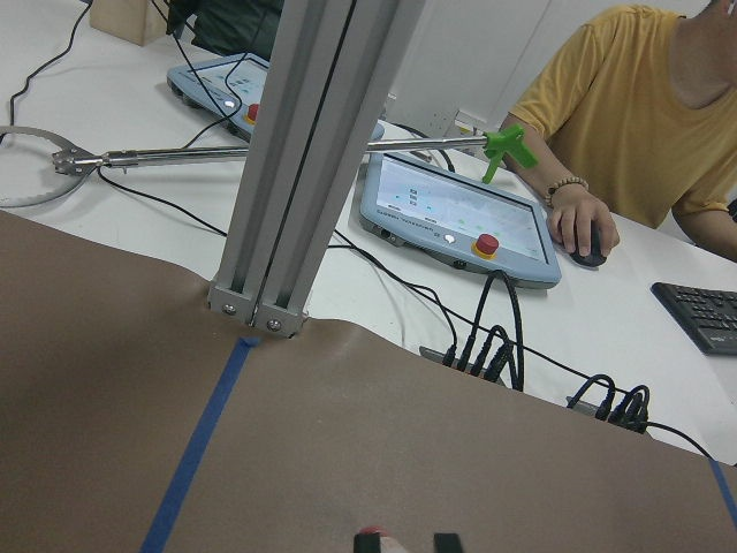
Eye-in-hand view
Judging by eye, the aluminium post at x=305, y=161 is thirty centimetres from the camera.
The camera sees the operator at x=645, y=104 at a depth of one hundred six centimetres.
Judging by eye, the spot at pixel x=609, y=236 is eighty-six centimetres from the camera.
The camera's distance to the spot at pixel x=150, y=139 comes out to seventy-one centimetres.
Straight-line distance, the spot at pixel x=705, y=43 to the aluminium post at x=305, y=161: ninety-seven centimetres.
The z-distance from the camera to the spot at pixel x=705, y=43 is ninety-five centimetres.
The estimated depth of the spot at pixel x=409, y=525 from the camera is thirty-one centimetres.
